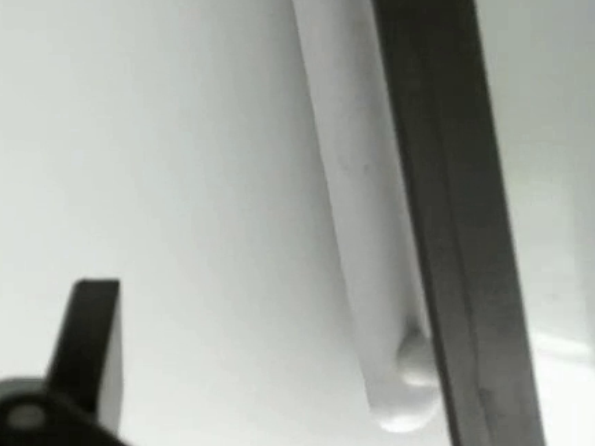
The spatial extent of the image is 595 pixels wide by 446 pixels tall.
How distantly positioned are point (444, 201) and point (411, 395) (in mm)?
76

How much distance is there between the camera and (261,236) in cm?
32.6

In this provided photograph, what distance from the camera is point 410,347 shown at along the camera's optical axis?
32.6cm

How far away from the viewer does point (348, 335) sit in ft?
1.103

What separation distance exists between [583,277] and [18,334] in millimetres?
187

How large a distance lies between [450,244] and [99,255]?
0.110 meters

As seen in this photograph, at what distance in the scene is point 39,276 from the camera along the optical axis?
31.7cm

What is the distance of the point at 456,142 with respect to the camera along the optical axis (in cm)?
28.5

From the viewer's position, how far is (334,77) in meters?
0.309

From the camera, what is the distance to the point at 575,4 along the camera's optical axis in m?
0.328

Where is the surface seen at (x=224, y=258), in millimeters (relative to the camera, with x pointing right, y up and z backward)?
(-24, -11, -325)

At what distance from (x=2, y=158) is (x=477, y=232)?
0.479 feet

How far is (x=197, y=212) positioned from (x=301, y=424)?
8.0cm

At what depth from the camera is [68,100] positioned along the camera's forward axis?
309 millimetres

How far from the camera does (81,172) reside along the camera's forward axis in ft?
1.028

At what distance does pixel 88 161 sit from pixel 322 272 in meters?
0.084

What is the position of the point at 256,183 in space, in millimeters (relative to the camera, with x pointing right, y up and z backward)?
(-14, 13, -322)

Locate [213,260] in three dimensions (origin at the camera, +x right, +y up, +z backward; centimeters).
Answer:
(-2.7, -1.2, -32.5)
